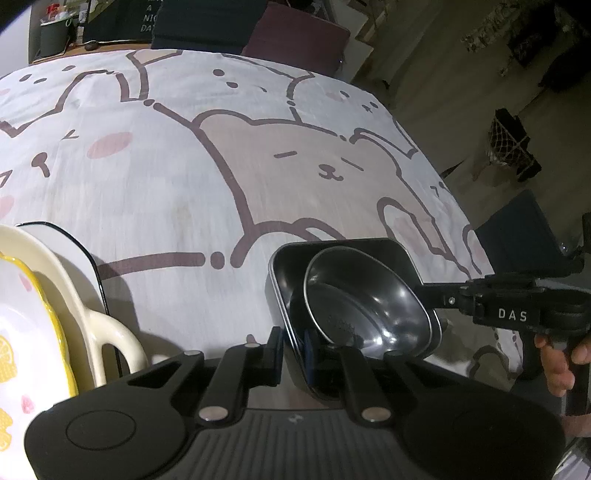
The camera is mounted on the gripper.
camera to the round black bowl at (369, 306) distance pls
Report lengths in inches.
Somewhere near 8.3 inches.
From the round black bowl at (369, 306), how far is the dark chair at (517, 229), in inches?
Around 43.3 inches, point to point.
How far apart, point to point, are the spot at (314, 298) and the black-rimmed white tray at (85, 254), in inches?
Close to 5.9 inches.
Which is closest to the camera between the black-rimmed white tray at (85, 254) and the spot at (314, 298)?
Closer: the black-rimmed white tray at (85, 254)
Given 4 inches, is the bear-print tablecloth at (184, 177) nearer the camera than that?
Nope
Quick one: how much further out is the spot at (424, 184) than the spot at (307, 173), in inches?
By about 5.3 inches.
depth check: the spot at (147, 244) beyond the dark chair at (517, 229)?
Nope
